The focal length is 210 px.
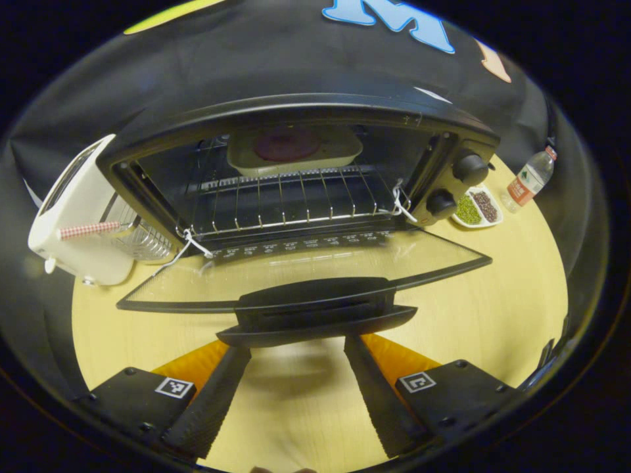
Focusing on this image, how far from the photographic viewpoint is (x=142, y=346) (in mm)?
166

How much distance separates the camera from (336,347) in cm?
19.4

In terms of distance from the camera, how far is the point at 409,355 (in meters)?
0.094

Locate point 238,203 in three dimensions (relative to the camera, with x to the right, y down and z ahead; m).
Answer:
(-0.100, -0.050, 0.260)

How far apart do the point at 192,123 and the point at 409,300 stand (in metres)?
0.283

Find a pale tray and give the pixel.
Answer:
(329, 155)

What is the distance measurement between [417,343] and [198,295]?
0.272 m

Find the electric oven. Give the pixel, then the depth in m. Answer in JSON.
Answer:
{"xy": [296, 112], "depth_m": 0.102}

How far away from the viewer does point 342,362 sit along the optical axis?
0.184 m

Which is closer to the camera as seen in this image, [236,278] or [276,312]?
[276,312]

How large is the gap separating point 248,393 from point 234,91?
31.8 cm

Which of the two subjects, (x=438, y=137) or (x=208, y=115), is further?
(x=438, y=137)

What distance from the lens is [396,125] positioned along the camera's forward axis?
11.9cm

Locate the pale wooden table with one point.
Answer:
(493, 316)

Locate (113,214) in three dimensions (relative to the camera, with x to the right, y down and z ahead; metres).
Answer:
(-0.258, -0.035, 0.175)

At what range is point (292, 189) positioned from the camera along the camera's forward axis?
0.274 metres

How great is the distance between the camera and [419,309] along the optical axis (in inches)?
8.75

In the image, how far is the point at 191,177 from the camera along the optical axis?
0.225 meters

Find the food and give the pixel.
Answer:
[286, 145]

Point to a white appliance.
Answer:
(73, 217)

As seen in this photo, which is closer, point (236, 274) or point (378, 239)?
point (236, 274)

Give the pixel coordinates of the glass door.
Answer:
(296,269)

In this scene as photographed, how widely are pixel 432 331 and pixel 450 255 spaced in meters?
0.126
